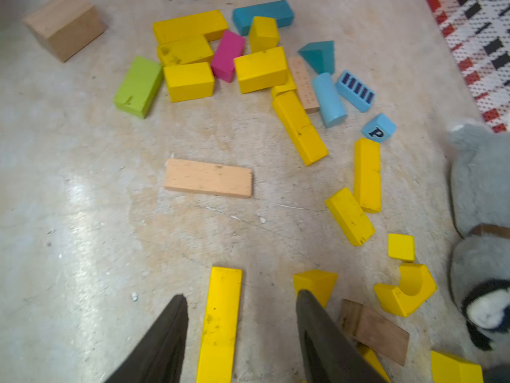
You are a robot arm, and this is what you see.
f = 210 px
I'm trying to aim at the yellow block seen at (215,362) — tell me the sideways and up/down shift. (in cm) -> left by 2.2 centimeters; down by 12.3 centimeters
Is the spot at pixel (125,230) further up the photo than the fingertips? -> yes
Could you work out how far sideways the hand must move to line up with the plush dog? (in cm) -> right by 29.5 centimeters
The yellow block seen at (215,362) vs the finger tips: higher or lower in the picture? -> lower
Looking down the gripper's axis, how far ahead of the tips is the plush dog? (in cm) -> 14.4 centimeters
